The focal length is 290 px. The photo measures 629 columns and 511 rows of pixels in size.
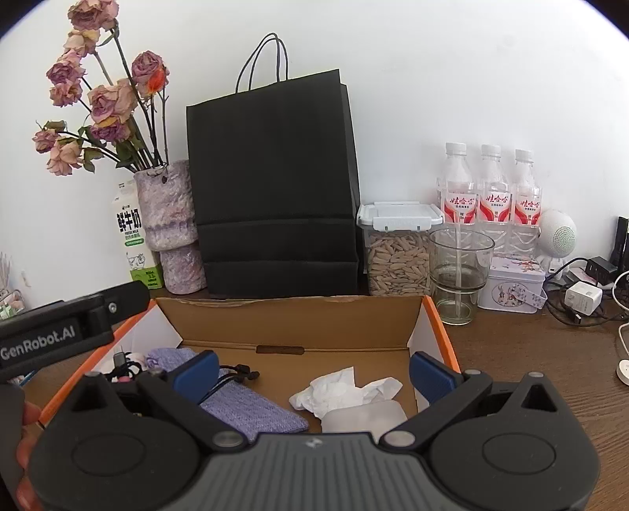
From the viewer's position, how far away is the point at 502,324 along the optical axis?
0.33 metres

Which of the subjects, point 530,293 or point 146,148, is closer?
point 530,293

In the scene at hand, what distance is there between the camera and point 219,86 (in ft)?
1.42

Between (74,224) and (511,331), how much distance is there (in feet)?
3.63

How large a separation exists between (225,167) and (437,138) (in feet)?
1.11

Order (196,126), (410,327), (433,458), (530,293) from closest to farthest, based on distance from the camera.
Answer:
(433,458) < (410,327) < (530,293) < (196,126)

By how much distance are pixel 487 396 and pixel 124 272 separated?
33.60 inches

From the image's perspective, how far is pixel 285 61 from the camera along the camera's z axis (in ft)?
1.27

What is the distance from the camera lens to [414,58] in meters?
0.35

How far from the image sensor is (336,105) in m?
0.32

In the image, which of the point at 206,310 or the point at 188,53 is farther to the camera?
the point at 188,53

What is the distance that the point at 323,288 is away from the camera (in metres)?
0.43

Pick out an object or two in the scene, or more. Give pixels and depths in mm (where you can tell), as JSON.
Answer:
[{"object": "crumpled white tissue", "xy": [342, 391], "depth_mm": 238}, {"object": "lavender fabric pouch", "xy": [244, 400], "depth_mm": 259}, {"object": "glass", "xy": [460, 271]}, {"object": "dark wooden bench", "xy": [530, 353], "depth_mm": 273}, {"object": "black paper bag", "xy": [274, 188], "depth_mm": 393}, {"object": "open cardboard box", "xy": [291, 314], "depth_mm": 316}]

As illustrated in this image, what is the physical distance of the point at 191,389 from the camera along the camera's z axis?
0.10 meters

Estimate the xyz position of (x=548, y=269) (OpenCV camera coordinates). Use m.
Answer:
(0.408, -0.025, 0.391)

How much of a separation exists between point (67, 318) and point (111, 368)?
0.607 ft

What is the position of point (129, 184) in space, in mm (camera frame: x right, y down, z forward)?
(-378, -203, 483)

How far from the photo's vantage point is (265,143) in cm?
37.0
